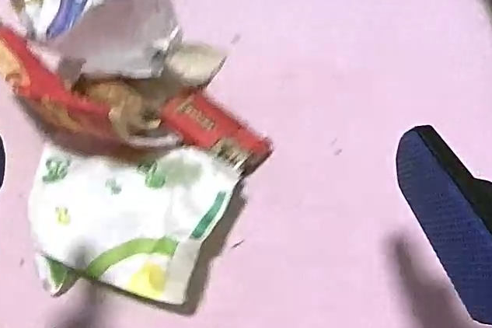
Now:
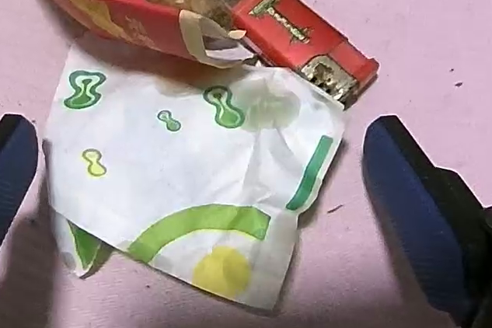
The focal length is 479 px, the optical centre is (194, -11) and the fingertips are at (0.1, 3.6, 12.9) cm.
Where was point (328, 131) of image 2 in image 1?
[223, 188]
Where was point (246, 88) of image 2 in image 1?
[166, 162]
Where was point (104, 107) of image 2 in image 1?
[69, 180]
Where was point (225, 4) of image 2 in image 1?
[156, 106]
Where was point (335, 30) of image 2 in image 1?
[235, 120]
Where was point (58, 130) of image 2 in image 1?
[38, 196]
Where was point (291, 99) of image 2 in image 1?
[198, 167]
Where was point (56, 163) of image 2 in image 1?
[36, 218]
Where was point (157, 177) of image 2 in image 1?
[105, 223]
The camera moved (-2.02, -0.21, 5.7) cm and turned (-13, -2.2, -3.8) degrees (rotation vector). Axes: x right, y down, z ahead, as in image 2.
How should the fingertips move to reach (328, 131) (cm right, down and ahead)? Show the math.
Match in image 1: (223, 188)
Lens distortion: significant, but it mostly cancels in the depth
Corrected for the turn = (223, 188) rotated by (13, 2.2, 3.8) degrees = (230, 72)
Shift in x = 230 - 328 = -98 px
Pixels from centre = 230 - 194 = 36 px
Depth = (focal length * move right - pixels from centre * move ahead) / shift = (479 * (-2.02) - 36 * 5.7) / (-98) = (-967.58 - 205.2) / (-98) = -1172.78 / (-98) = 12.0 cm
Right of the camera: about 3.5 cm
Down from the camera: about 3.8 cm
From the fingertips = (right, down, depth) - fingertips = (3.5, 3.8, 12.0) - (0.1, 3.6, 12.9) = (3.4, 0.2, -0.9) cm
Is that point where the fingertips would close? maybe
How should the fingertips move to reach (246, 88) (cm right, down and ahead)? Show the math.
Match in image 1: (166, 162)
Lens distortion: small
Corrected for the turn = (166, 162) rotated by (13, 2.2, 3.8) degrees = (178, 45)
Shift in x = 178 - 246 = -68 px
Pixels from centre = 178 - 194 = -16 px
Depth = (focal length * move right - pixels from centre * move ahead) / shift = (479 * (-2.02) - (-16) * 5.7) / (-68) = (-967.58 - (-91.2)) / (-68) = -876.38 / (-68) = 12.9 cm
Right of the camera = (x - centre x) * depth / focal length = (246 - 194) * 12.9 / 479 = 1.4 cm
Down from the camera = (y - centre y) * depth / focal length = (88 - (-11)) * 12.9 / 479 = 2.7 cm
From the fingertips = (right, down, depth) - fingertips = (1.4, 2.7, 12.9) - (0.1, 3.6, 12.9) = (1.3, -0.9, 0.0) cm
Is that point where the fingertips would close? yes
